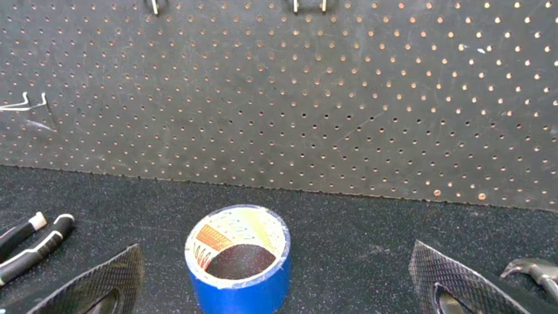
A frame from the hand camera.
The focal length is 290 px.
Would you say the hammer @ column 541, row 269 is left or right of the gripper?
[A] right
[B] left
[A] right
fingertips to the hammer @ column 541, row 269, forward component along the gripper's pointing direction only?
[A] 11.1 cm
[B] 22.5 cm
[A] 11.1 cm
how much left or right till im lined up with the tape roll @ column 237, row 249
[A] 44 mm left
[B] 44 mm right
[A] 44 mm left
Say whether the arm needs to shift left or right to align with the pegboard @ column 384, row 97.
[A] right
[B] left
[A] right
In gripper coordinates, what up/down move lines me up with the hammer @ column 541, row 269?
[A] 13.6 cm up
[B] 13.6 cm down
[B] 13.6 cm down
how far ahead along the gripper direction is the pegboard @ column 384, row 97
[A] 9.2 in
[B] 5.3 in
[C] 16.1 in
[A] 9.2 in
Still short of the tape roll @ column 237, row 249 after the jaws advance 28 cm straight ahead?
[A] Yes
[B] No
[B] No
